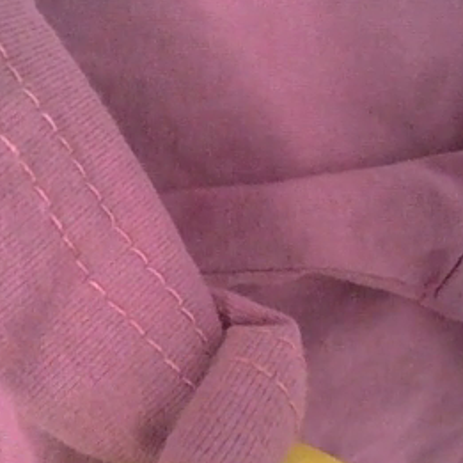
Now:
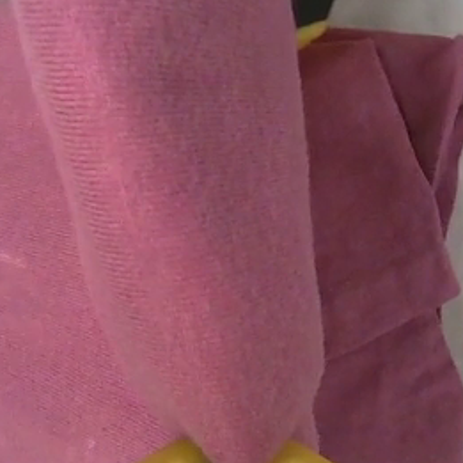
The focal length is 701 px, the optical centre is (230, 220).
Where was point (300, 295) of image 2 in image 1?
moved
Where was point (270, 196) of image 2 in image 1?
moved
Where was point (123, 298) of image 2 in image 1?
moved
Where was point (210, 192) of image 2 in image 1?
moved
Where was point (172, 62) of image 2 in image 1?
moved
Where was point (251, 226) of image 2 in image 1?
moved
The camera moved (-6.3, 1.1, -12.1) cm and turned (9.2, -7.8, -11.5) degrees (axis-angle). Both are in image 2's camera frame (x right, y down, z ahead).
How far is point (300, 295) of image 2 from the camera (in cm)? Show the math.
Same point in image 1: it moved, so can't triangulate
Depth ≈ 8.8 cm
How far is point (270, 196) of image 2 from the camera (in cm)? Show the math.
Same point in image 1: it moved, so can't triangulate
Depth ≈ 8.3 cm
